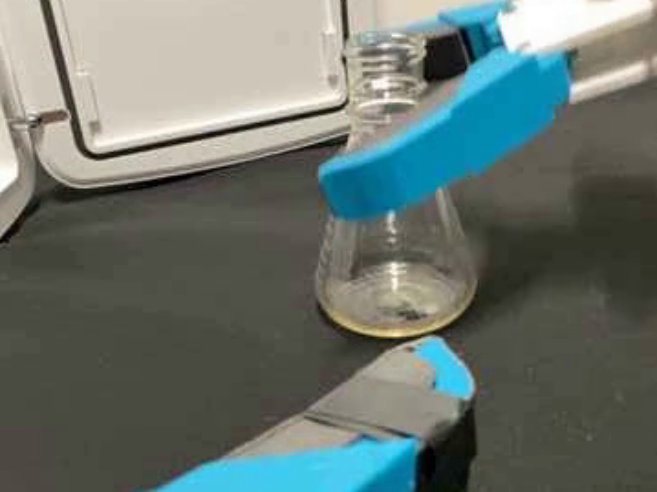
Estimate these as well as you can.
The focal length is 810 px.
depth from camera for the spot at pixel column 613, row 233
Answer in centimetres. ~47.0 centimetres
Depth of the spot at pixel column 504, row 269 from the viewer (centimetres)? ~44.2 centimetres
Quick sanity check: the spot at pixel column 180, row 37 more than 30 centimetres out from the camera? Yes
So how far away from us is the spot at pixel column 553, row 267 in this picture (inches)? ~17.3 inches
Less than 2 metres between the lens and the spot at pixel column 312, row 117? Yes
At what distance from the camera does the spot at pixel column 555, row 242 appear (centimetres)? ~46.6 centimetres
